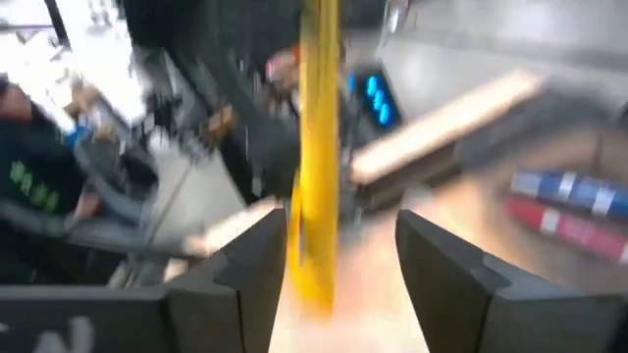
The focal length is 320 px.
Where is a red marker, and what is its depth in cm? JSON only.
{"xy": [599, 240], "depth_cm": 27.0}
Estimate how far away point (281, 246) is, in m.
0.09
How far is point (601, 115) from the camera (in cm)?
34.6
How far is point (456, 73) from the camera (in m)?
2.85
